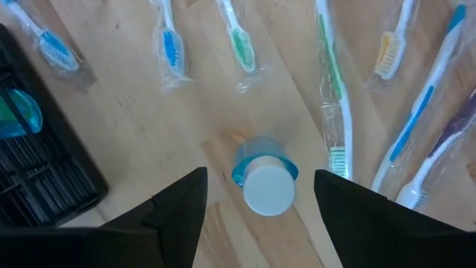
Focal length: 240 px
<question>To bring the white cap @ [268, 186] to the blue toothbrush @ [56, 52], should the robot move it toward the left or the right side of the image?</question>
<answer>Left.</answer>
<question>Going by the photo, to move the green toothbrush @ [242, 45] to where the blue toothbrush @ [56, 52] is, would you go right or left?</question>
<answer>Left.</answer>
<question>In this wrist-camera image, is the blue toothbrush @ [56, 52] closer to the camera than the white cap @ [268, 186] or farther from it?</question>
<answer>Farther.</answer>
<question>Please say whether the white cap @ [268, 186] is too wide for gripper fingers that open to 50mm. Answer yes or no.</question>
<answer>No.</answer>
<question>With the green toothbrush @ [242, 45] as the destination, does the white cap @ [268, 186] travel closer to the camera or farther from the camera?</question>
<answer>Farther.</answer>
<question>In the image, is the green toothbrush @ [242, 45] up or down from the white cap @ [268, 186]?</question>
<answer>Up.</answer>
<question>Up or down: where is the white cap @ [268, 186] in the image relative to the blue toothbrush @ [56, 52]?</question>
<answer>Down.</answer>
